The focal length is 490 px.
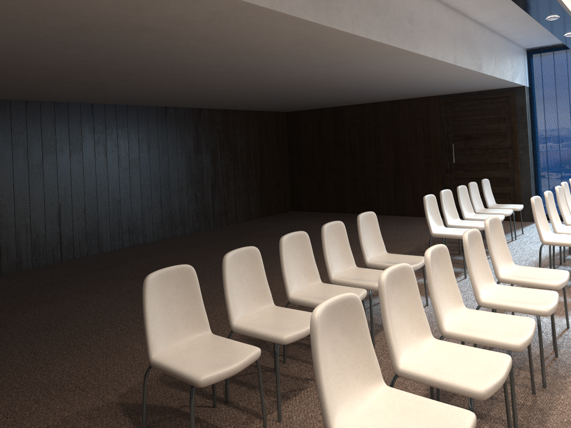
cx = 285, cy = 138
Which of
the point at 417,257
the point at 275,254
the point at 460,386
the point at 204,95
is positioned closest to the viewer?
the point at 460,386

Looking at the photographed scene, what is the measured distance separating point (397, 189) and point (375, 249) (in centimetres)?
582

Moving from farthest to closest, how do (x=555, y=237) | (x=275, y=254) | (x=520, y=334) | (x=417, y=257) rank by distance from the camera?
(x=275, y=254) → (x=555, y=237) → (x=417, y=257) → (x=520, y=334)

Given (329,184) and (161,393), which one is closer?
(161,393)

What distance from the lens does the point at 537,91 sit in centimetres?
890

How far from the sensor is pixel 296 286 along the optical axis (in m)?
3.69

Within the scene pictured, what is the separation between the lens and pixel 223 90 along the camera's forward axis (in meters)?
7.24

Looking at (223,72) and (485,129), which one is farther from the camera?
(485,129)

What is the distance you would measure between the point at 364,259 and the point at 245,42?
2.23m

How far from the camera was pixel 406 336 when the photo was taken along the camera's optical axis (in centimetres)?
256

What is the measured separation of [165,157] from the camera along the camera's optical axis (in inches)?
361

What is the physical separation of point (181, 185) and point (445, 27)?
5799mm

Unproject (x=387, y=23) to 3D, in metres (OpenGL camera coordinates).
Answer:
(0.94, 1.06, -4.50)

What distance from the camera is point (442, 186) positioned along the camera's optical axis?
9768 millimetres

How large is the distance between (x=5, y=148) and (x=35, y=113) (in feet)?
2.19

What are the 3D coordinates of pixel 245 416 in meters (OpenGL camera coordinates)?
(-0.24, -1.63, -2.87)

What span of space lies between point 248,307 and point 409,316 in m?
1.11

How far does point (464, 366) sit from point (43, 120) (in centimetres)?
691

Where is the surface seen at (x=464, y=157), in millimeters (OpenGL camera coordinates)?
(3493, -368, -9521)

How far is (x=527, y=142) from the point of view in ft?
28.9

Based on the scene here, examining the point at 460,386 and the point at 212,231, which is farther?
the point at 212,231

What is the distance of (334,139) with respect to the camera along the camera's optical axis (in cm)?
1132

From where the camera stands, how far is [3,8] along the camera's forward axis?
2.85 m
